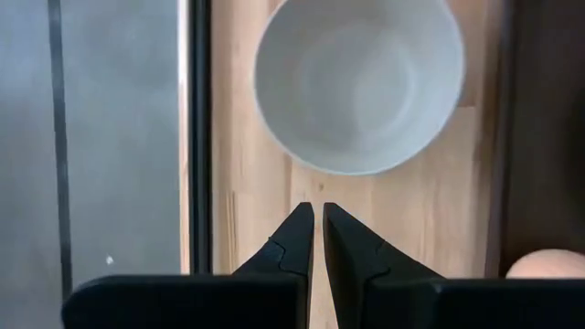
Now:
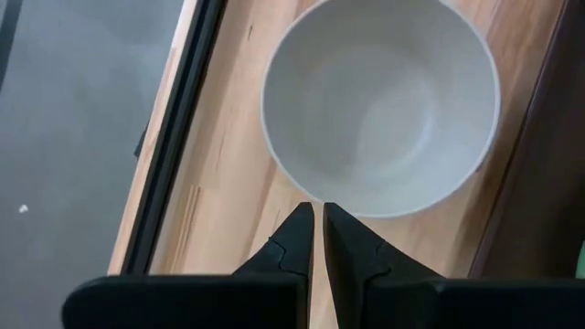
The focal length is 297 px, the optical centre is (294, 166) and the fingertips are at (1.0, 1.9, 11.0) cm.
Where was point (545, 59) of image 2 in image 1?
out of view
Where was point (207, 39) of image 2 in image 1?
[204, 63]
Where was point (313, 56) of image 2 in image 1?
[293, 49]
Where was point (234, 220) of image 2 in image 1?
[269, 211]
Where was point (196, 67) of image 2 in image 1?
[201, 91]
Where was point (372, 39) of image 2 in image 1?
[341, 20]
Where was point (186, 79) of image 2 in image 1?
[196, 105]
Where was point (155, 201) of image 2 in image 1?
[201, 211]
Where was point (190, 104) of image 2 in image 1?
[206, 125]
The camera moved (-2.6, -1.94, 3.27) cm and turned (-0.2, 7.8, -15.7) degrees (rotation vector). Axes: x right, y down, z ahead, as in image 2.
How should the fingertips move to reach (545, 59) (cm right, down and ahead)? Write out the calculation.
In image 1: out of view, so can't triangulate
Depth by eye ≈ 23.9 cm
Right of the camera ≈ 20.4 cm
Down from the camera ≈ -8.7 cm
From the fingertips = (right, down, depth) - fingertips = (20.4, -8.7, 23.9) - (1.0, 1.9, 11.0) = (19.4, -10.6, 12.9) cm
Between the fingers? no
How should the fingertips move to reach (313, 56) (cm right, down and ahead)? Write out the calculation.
In image 1: (293, 49)
Lens distortion: small
Without the rotation = (293, 49) rotated by (0.2, -7.8, 15.7) degrees = (285, 46)
Disparity in x = 285 - 313 = -28 px
Pixels from centre = 285 - 294 = -9 px
Depth = (focal length · move right - pixels from centre · move ahead) / disparity = (297 · (-2.6) - (-9) · 3.27) / (-28) = (-772.2 - (-29.43)) / (-28) = -742.77 / (-28) = 26.5 cm
Right of the camera = (x - centre x) · depth / focal length = (313 - 294) · 26.5 / 297 = 1.7 cm
Down from the camera = (y - centre y) · depth / focal length = (56 - 166) · 26.5 / 297 = -9.8 cm
From the fingertips = (right, down, depth) - fingertips = (1.7, -9.8, 26.5) - (1.0, 1.9, 11.0) = (0.7, -11.7, 15.5) cm
Between the fingers? no
